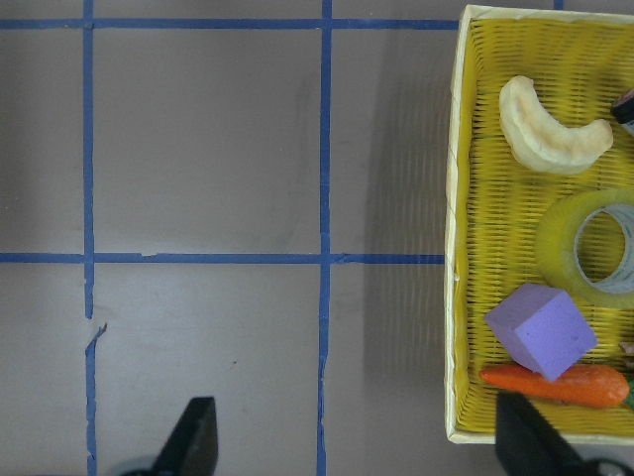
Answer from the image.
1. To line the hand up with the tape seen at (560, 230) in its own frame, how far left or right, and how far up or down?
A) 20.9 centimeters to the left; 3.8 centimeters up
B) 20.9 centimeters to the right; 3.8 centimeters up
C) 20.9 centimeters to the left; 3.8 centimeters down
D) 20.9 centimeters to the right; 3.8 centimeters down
B
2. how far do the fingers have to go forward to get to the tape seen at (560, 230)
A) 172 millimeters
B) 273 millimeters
B
